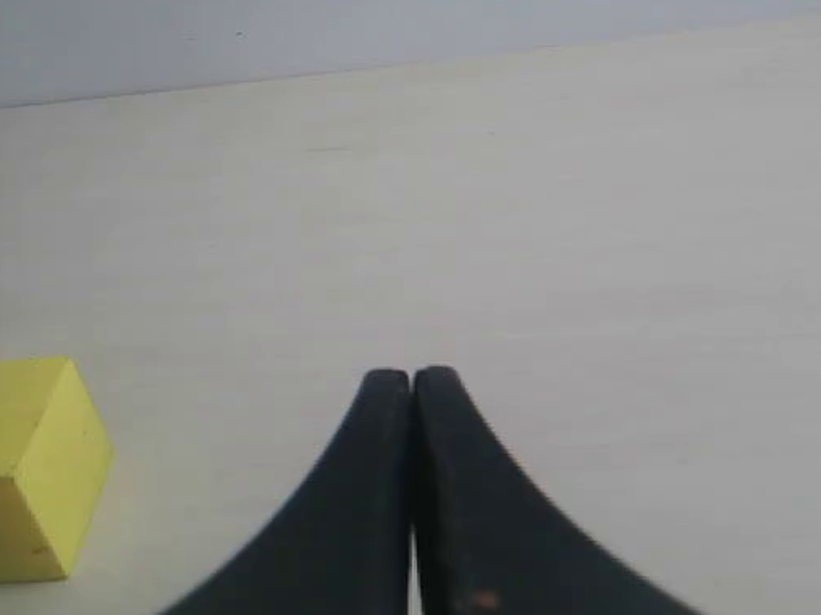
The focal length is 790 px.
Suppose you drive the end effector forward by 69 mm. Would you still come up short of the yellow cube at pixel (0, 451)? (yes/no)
yes
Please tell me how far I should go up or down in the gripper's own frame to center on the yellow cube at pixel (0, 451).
down 102 mm
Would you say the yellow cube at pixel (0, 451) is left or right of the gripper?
left
